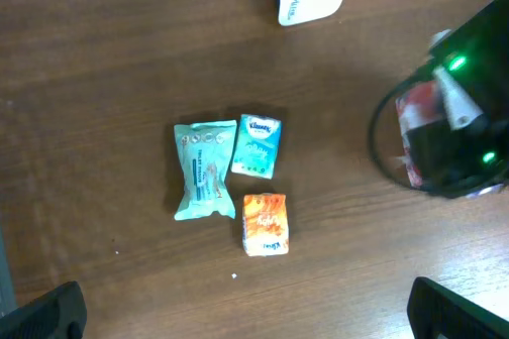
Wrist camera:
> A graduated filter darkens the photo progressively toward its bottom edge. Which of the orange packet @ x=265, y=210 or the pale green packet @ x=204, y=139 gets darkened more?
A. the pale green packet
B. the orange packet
B
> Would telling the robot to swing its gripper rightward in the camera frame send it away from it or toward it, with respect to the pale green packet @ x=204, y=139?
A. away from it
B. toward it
A
